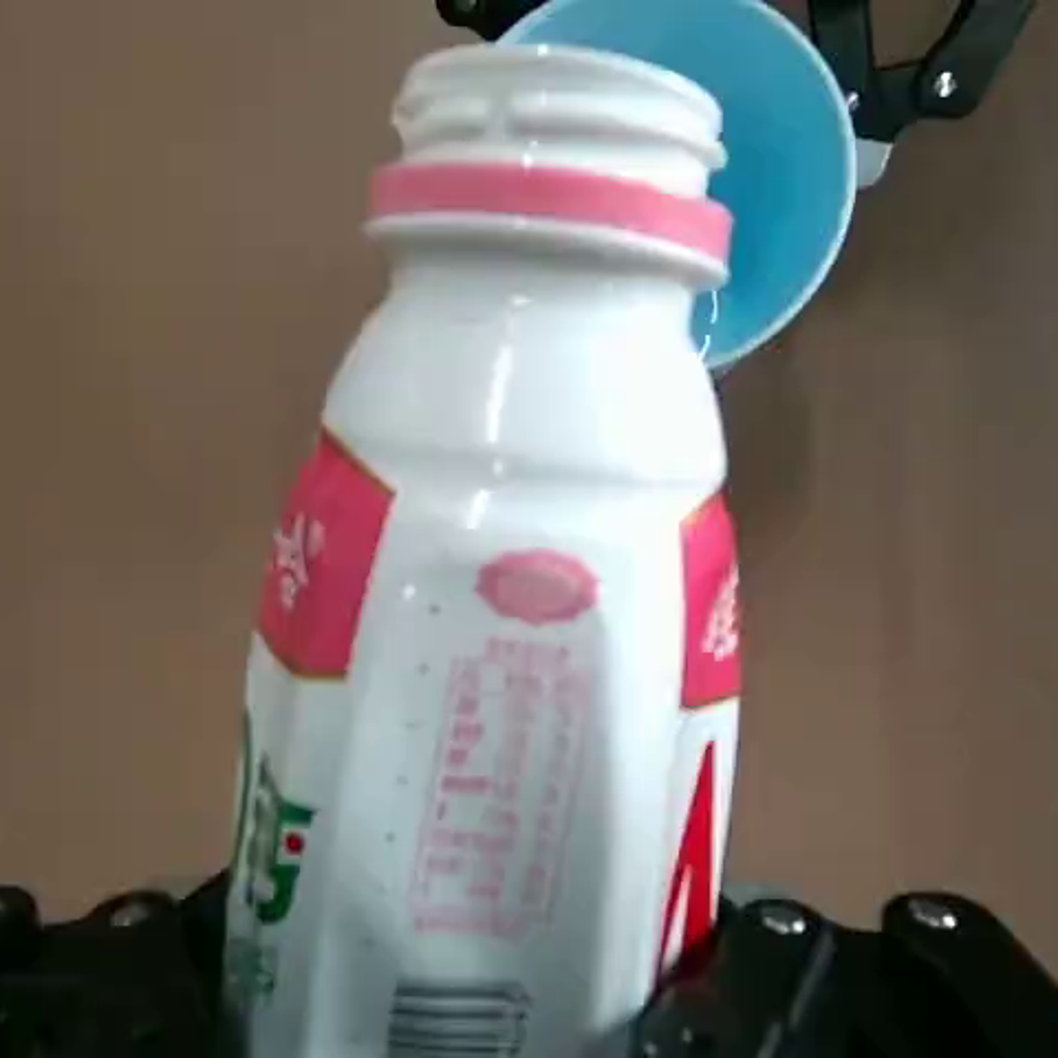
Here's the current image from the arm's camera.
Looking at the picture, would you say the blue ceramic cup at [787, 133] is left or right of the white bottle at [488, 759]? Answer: Right.
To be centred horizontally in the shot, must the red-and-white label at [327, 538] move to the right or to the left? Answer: Right.
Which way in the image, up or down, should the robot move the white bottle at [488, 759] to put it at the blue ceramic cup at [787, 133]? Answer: Up.
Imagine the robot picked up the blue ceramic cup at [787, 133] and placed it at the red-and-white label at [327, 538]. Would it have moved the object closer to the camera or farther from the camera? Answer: Closer.
